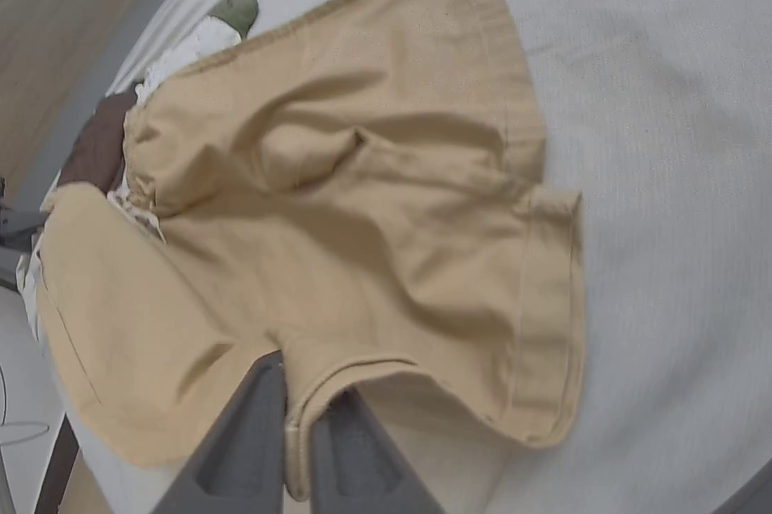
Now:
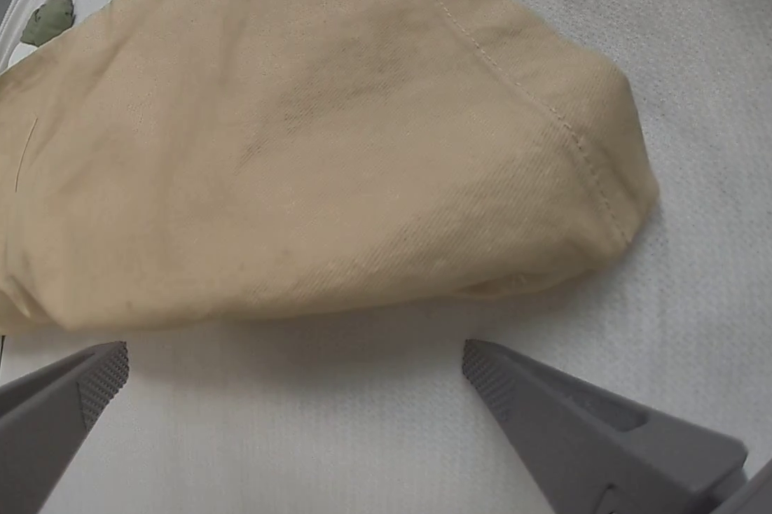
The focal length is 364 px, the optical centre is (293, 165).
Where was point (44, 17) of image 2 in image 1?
[236, 5]
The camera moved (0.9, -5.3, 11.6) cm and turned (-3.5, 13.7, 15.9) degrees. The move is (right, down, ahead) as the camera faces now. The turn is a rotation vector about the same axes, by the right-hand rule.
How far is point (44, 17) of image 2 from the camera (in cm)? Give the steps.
In image 1: (236, 5)
Lens distortion: too large to triangulate
Depth by eye ~ 33.0 cm
